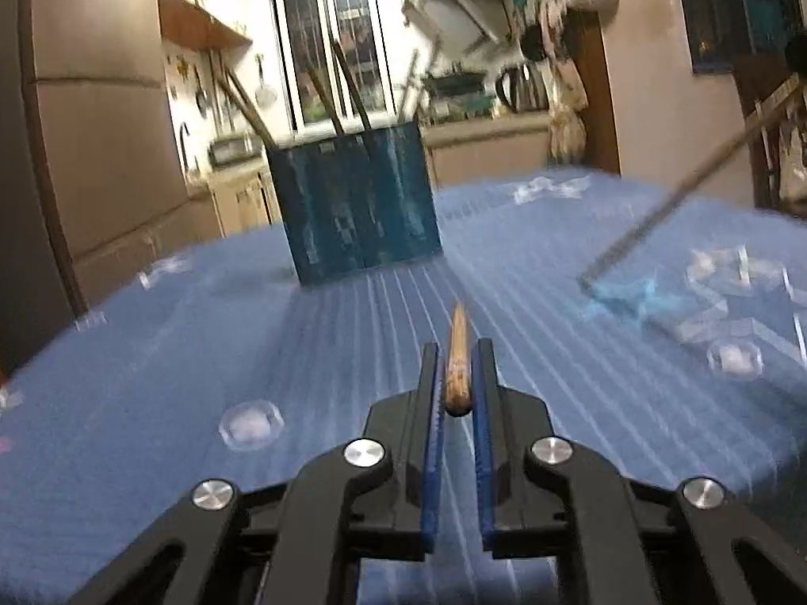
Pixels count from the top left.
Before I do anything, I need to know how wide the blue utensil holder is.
14.6 cm

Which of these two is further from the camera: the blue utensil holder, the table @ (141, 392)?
The blue utensil holder

